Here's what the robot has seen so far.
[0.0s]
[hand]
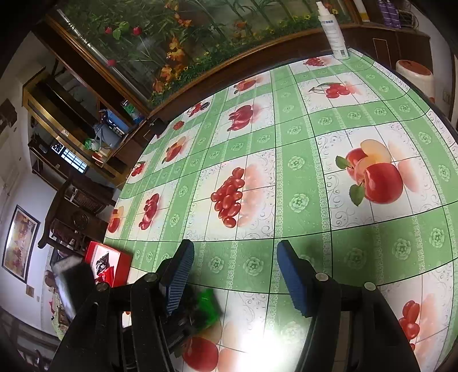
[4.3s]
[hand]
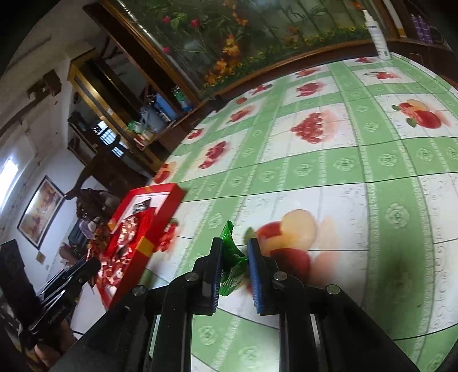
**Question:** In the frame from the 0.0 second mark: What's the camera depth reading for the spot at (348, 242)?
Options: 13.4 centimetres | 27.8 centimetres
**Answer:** 13.4 centimetres

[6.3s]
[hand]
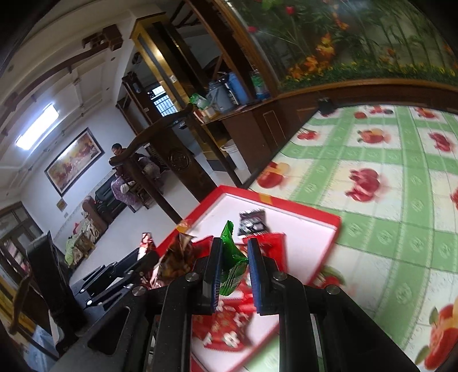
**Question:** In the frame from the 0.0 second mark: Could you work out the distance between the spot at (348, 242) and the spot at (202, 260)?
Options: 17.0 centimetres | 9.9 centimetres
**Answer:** 17.0 centimetres

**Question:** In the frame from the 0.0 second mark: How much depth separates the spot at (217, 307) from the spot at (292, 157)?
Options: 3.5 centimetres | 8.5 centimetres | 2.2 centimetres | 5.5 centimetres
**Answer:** 5.5 centimetres

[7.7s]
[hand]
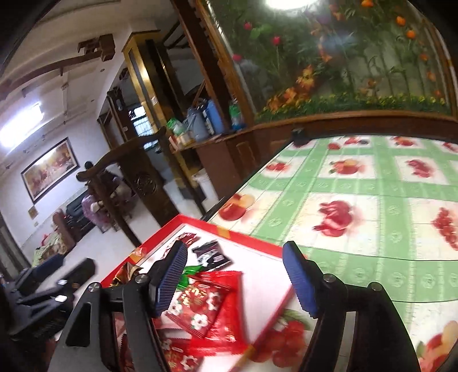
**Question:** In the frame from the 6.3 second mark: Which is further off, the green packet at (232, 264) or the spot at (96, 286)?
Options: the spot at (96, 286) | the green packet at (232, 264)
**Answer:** the spot at (96, 286)

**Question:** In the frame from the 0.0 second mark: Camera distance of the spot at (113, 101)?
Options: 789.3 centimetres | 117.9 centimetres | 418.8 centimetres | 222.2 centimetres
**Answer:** 117.9 centimetres

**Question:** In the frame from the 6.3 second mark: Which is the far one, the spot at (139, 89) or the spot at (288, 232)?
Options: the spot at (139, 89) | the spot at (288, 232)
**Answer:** the spot at (139, 89)

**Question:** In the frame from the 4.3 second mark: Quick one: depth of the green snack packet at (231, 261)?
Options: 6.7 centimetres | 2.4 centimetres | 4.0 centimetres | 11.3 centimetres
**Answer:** 11.3 centimetres

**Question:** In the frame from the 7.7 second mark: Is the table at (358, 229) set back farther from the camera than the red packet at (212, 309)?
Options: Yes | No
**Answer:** Yes

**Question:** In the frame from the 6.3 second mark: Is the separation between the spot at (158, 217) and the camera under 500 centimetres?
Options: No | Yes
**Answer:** Yes

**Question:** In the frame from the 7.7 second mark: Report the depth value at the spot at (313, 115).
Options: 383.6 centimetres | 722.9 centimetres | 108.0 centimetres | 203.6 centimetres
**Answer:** 108.0 centimetres

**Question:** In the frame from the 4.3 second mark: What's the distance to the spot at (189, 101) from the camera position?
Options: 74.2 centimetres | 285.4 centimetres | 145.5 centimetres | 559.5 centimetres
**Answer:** 145.5 centimetres

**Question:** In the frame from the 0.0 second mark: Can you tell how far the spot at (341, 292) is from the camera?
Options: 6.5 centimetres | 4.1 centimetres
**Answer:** 6.5 centimetres

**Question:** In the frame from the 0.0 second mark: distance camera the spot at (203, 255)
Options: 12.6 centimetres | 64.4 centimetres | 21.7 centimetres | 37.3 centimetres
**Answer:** 21.7 centimetres

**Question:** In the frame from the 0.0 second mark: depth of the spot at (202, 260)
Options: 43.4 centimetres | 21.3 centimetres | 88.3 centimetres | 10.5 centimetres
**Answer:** 21.3 centimetres

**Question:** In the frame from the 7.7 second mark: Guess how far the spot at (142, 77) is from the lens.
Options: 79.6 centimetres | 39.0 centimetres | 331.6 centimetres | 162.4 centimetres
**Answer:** 162.4 centimetres

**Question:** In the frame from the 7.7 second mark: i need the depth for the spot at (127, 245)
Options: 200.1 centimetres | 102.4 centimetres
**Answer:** 200.1 centimetres

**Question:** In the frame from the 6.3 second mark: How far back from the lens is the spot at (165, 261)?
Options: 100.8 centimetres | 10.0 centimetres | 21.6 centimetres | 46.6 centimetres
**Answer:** 21.6 centimetres

